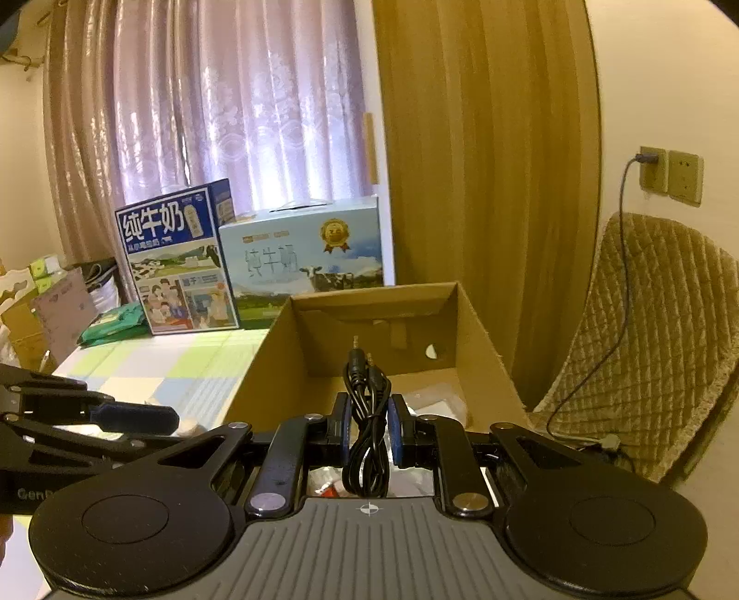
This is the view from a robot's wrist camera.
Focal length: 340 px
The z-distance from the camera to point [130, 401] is 17.4in.
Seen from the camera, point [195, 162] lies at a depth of 49.2in.
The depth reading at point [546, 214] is 25.7in.
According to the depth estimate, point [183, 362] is 21.0in from the camera.
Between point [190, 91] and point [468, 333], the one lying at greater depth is point [190, 91].
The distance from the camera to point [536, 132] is 22.5in.
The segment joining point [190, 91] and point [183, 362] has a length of 49.7in.
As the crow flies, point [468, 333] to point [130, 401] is 19.9in.
